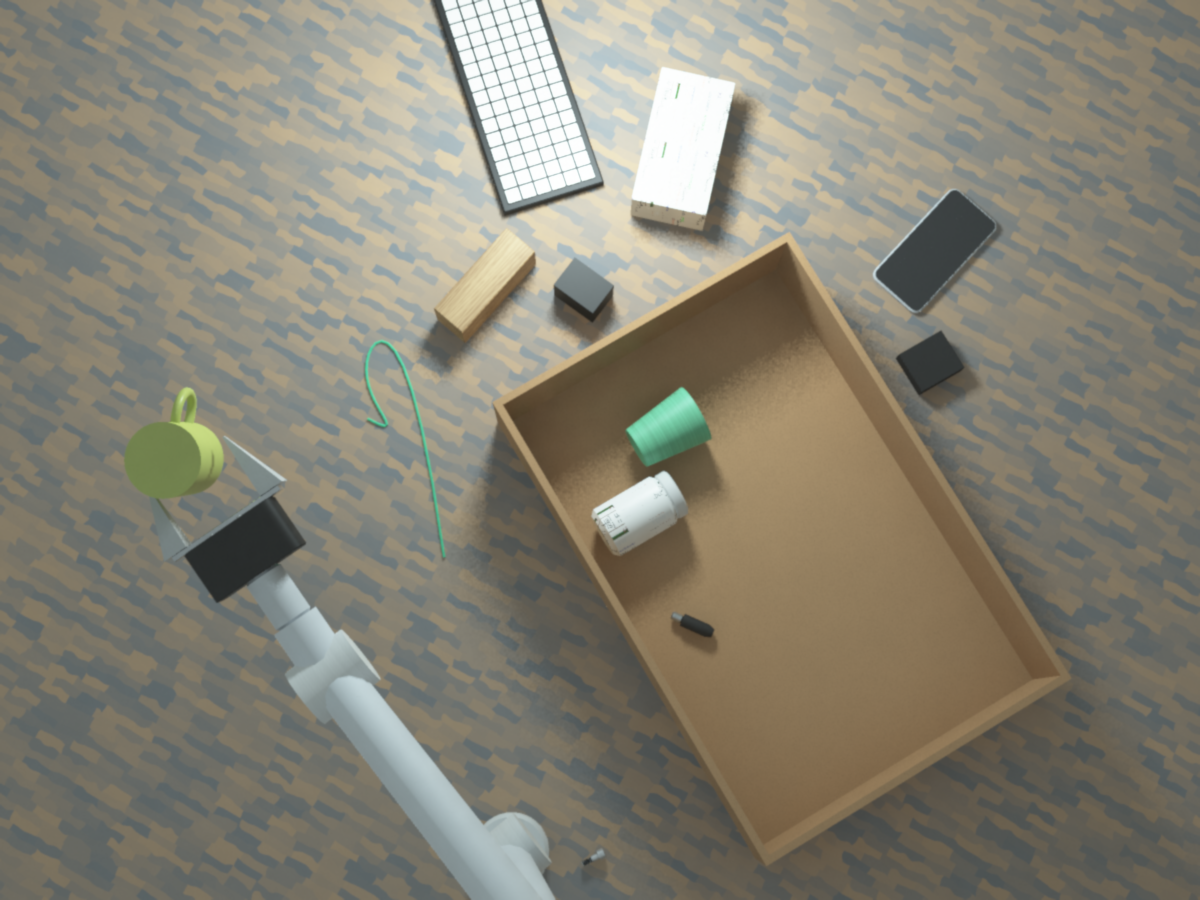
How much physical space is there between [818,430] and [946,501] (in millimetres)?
193

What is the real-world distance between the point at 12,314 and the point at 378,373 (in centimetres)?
45.5

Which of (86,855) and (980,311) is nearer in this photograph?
(86,855)

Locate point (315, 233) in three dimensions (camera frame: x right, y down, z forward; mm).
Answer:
(-352, -268, 2067)

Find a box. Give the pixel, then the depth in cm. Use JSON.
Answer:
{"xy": [929, 362], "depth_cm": 202.4}

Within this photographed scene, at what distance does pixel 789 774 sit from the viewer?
1957mm

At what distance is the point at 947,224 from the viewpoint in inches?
81.47

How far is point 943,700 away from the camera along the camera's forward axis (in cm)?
197.4

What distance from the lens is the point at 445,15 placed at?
6.900 ft

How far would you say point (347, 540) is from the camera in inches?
78.80

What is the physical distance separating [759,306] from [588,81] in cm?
36.0

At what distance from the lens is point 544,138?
207.3 centimetres

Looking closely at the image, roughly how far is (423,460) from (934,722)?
2.242 feet

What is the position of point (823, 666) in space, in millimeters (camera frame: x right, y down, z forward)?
(265, 257, 1979)

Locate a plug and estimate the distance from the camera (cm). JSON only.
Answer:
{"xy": [693, 624], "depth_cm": 197.0}

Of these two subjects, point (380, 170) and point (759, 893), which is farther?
point (380, 170)

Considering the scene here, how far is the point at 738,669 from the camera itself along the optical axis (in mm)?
1978

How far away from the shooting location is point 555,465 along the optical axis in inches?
79.41
